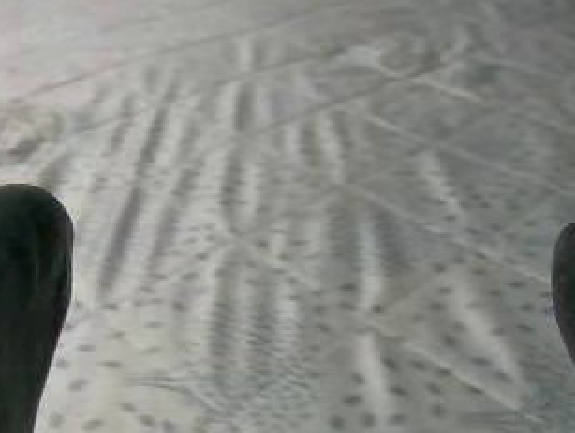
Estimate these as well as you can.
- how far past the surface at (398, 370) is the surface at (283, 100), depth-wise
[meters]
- Approx. 0.261 m.
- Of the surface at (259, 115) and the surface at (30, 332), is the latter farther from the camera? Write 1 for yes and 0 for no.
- 0
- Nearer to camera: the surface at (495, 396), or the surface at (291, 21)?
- The surface at (495, 396).
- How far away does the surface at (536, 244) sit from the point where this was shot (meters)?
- Approx. 0.457 m.
